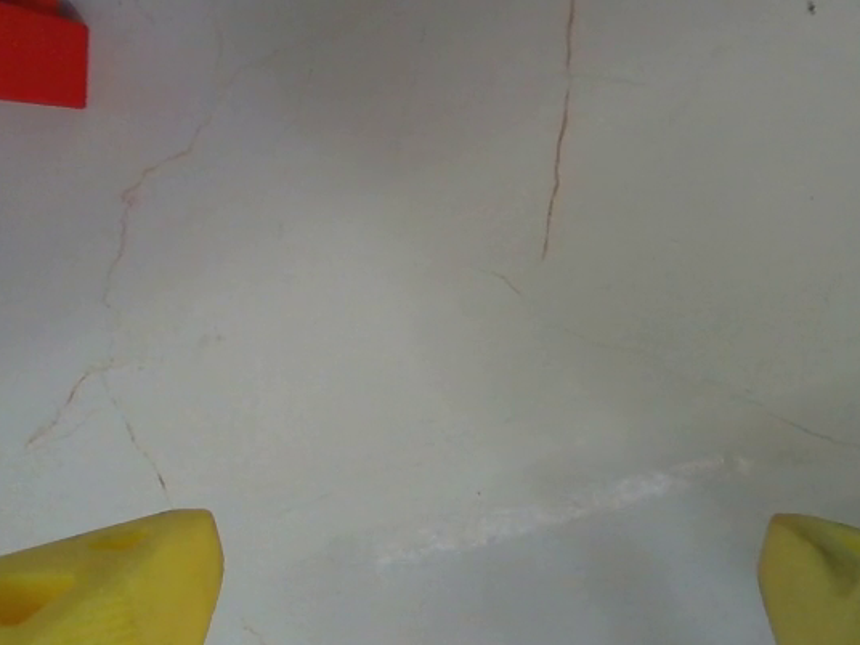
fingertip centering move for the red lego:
left by 10.0 cm / up by 6.4 cm
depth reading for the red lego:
13.3 cm
